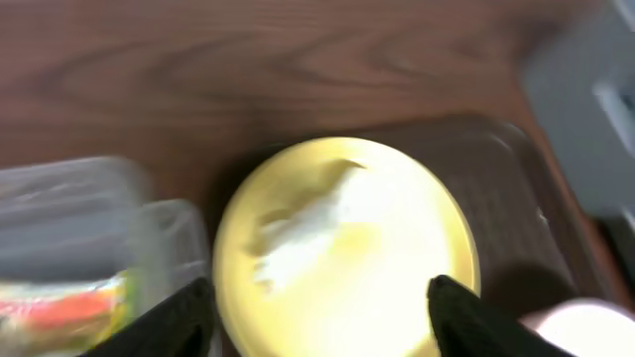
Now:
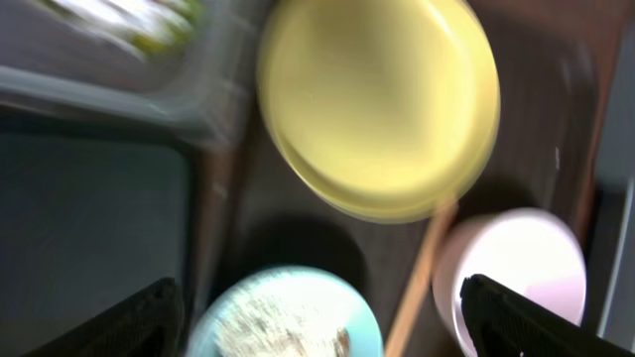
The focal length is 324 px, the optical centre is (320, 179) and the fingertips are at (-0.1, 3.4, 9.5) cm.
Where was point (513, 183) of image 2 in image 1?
[518, 265]
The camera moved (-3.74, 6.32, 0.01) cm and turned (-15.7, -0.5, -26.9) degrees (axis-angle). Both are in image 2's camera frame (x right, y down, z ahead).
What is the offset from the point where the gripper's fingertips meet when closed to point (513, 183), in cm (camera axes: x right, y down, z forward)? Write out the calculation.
In image 1: (518, 265)
Lens distortion: small
With the camera's turn undone = (518, 265) rotated by (15.7, 0.5, 26.9) degrees = (471, 253)
Shift in y = 253 − 183 = 70 px
Pixels from centre = 253 − 179 = 74 px
Depth = (focal length × move down − pixels from centre × move ahead) ÷ shift = (324 × 6.32 − 74 × 0.01) ÷ 70 = (2047.68 − 0.74) ÷ 70 = 2046.94 ÷ 70 = 29.2 cm
Right of the camera ≈ 17.6 cm
Down from the camera ≈ 0.4 cm
Offset = (right, down, depth) − fingertips = (17.6, 0.4, 29.2) − (-0.1, 3.4, 9.5) = (17.7, -3.0, 19.7) cm
Between the fingers? no
